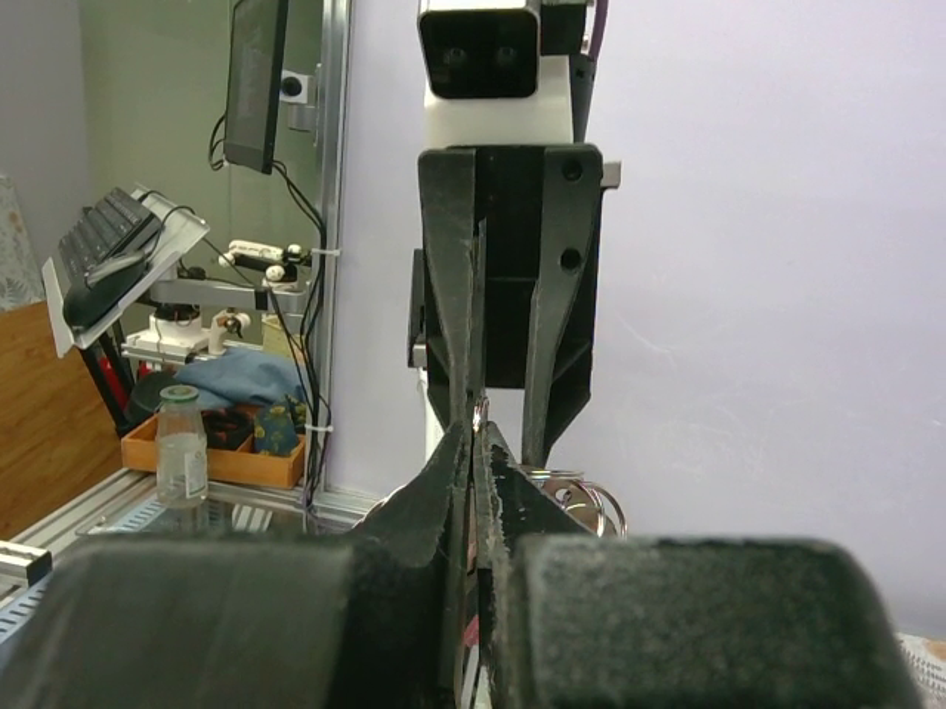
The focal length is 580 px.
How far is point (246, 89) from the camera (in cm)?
64.9
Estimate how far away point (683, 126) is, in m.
0.693
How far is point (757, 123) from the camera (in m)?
0.679
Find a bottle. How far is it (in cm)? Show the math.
Pixel: (182, 436)
Edge pixels: (182, 386), (182, 507)
Apparent size = 507 - 386 = 121 px
Real size ~ 16.9 cm
Distance = focal length * real size / apparent size = 580 * 16.9 / 121 = 81.0 cm
